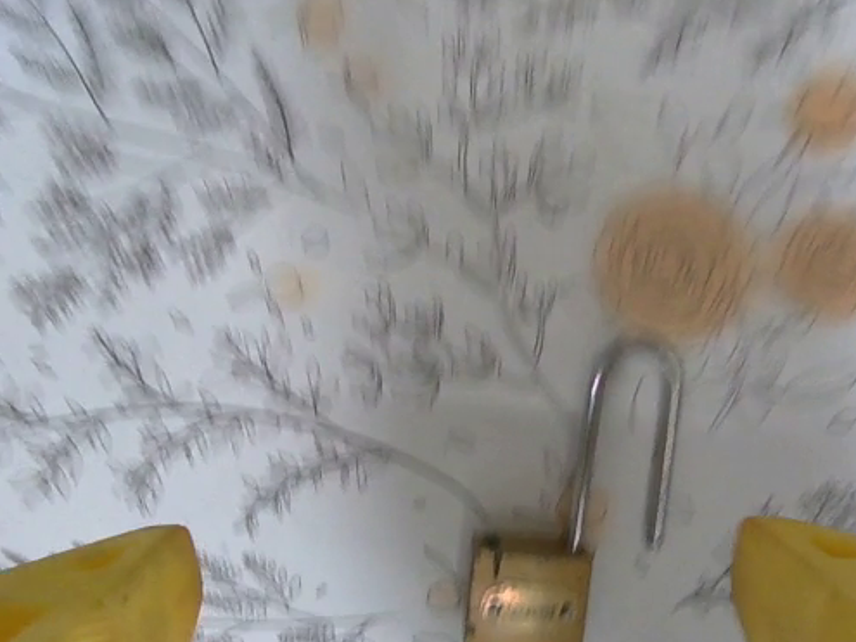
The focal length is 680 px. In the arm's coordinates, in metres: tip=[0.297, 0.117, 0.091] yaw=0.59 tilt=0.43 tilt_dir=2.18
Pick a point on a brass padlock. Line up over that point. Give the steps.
Brass padlock: pixel (531, 582)
Spot straight below the gripper: (465, 436)
Error right in the image ~ 0.016 m
Error up in the image ~ -0.034 m
Image right, in the arm's axes = (cos(yaw), sin(yaw)) = (cos(0.59), sin(0.59)) = (0.831, 0.556)
Image up, in the arm's axes = (-sin(yaw), cos(yaw)) = (-0.556, 0.831)
Move = error right * image right + error up * image up = 0.016 * (0.831, 0.556) + (-0.034) * (-0.556, 0.831) = (0.032, -0.019) m
Target = tip + move = (0.297, 0.117) + (0.032, -0.019) = (0.329, 0.098) m
Distance to move = sqrt(0.032**2 + (-0.019)**2) = 0.037 m
Lined up before the move (within 0.02 m)? 0.037 >= 0.02, so no
